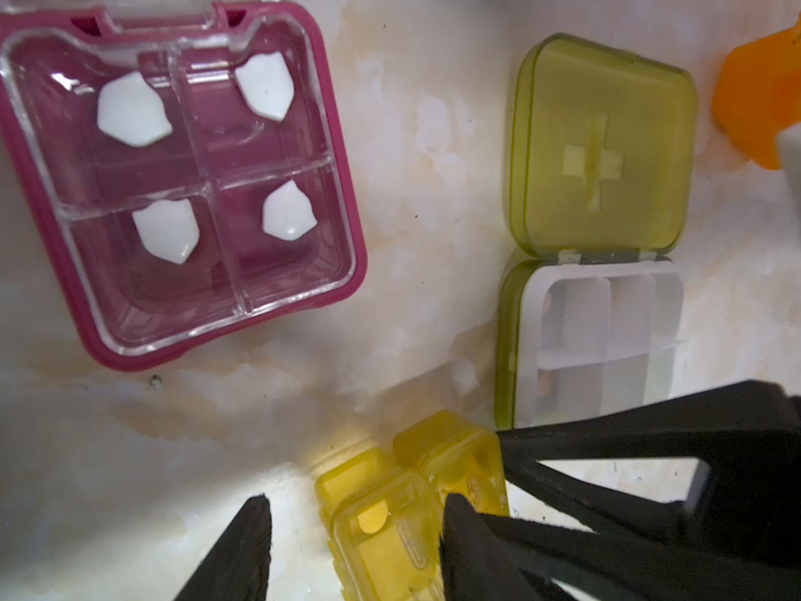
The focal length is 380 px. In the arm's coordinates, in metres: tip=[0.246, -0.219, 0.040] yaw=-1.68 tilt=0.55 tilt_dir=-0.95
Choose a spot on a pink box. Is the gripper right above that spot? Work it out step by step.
Pink box: at (150, 308)
Going straight down, the gripper lands at: (311, 468)
Error right in the image ≈ -0.042 m
Error up in the image ≈ 0.051 m
Image right, in the arm's axes = (cos(yaw), sin(yaw)) = (cos(-1.68), sin(-1.68)) = (-0.109, -0.994)
Image up, in the arm's axes = (-sin(yaw), cos(yaw)) = (0.994, -0.109)
Move = error right * image right + error up * image up = -0.042 * (-0.109, -0.994) + 0.051 * (0.994, -0.109) = (0.055, 0.036) m
New position = tip + move = (0.246, -0.219) + (0.055, 0.036) = (0.301, -0.183) m
Distance to move = sqrt(0.055^2 + 0.036^2) = 0.066 m
Lined up (within 0.02 m)? 0.066 >= 0.02, so no
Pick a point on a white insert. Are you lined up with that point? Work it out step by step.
White insert: at (600, 315)
Going straight down, the gripper lands at: (311, 468)
Error right in the image ≈ 0.113 m
Error up in the image ≈ 0.041 m
Image right, in the arm's axes = (cos(yaw), sin(yaw)) = (cos(-1.68), sin(-1.68)) = (-0.109, -0.994)
Image up, in the arm's axes = (-sin(yaw), cos(yaw)) = (0.994, -0.109)
Move = error right * image right + error up * image up = 0.113 * (-0.109, -0.994) + 0.041 * (0.994, -0.109) = (0.028, -0.117) m
New position = tip + move = (0.246, -0.219) + (0.028, -0.117) = (0.274, -0.336) m
Distance to move = sqrt(0.028^2 + (-0.117)^2) = 0.120 m
Lined up (within 0.02 m)? 0.120 >= 0.02, so no
